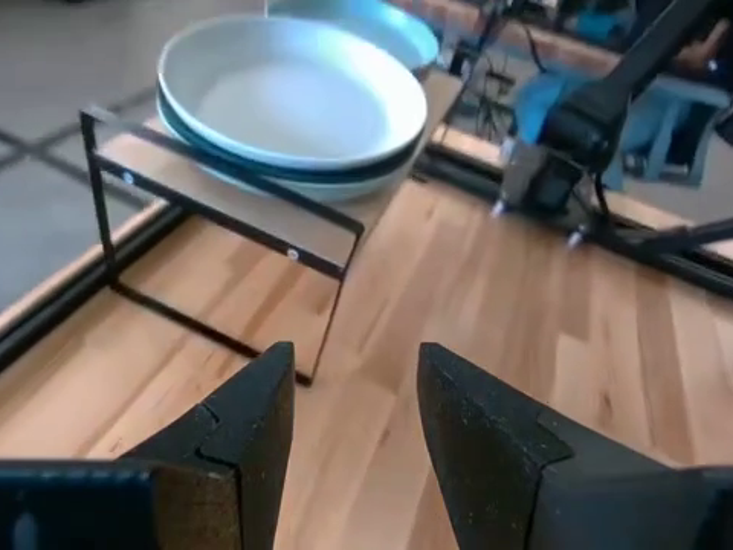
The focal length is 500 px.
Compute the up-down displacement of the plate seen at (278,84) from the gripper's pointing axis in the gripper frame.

67 mm up

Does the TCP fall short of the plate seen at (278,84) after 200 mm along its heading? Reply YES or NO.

YES

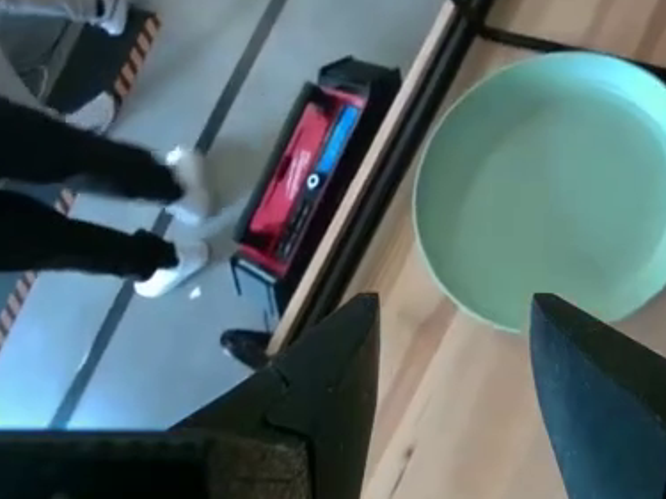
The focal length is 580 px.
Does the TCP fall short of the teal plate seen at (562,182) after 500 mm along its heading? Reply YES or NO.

NO

